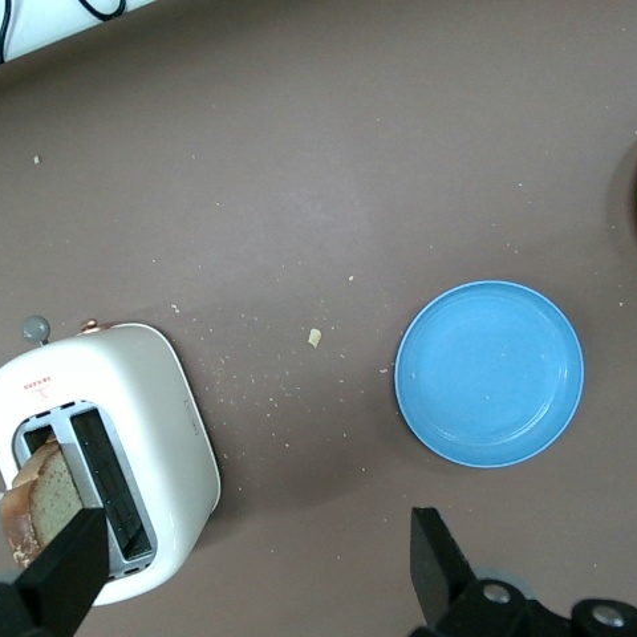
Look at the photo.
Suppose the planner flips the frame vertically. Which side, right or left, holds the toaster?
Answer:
left
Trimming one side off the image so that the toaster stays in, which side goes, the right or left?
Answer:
right
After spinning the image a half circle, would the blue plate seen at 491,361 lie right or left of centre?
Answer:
left
